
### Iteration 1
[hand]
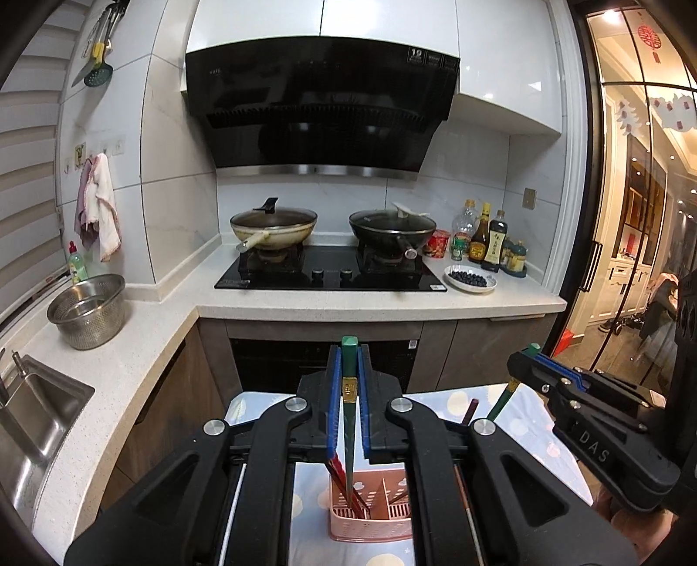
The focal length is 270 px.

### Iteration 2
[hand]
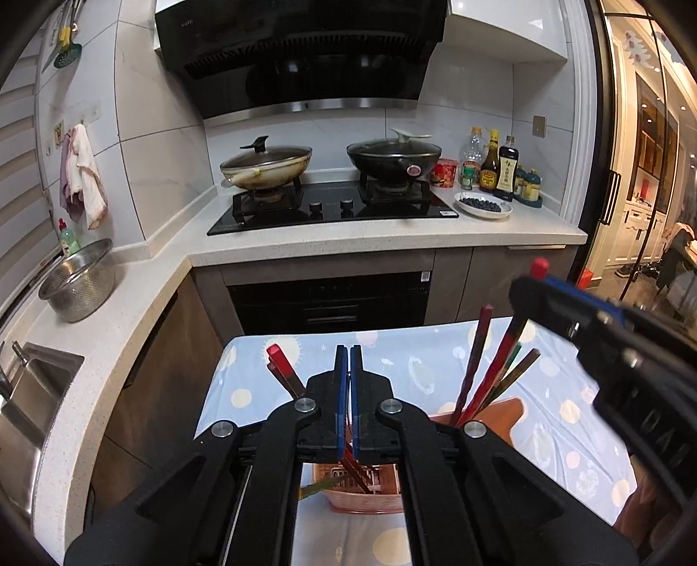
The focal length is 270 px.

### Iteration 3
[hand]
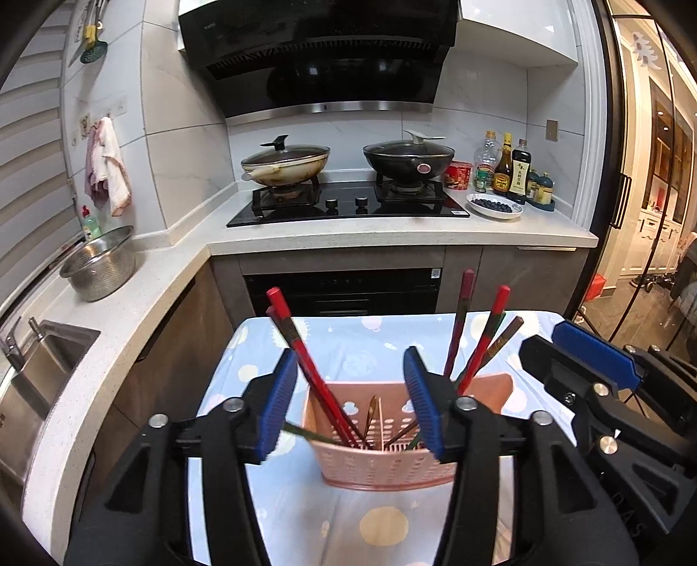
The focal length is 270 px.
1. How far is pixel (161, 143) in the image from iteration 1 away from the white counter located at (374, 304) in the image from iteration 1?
About 81.9 centimeters
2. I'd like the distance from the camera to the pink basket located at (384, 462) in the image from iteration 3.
About 17.6 centimeters
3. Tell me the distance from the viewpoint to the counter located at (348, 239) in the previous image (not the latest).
About 64.8 centimeters
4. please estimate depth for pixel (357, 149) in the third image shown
About 107.4 centimeters
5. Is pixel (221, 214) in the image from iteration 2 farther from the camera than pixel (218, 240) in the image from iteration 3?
Yes
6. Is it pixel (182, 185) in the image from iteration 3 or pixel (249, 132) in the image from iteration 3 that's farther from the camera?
Pixel (249, 132) in the image from iteration 3
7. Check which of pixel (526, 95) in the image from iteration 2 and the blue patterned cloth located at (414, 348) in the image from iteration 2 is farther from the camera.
Pixel (526, 95) in the image from iteration 2
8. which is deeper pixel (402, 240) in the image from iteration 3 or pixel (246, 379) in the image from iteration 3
Pixel (402, 240) in the image from iteration 3
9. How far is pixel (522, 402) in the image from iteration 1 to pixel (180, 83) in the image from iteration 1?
About 134.6 centimeters
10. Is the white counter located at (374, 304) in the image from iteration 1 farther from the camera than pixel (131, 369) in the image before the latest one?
Yes
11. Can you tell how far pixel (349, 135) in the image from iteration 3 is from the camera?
About 104.0 centimeters
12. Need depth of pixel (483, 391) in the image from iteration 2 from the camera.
About 16.3 centimeters
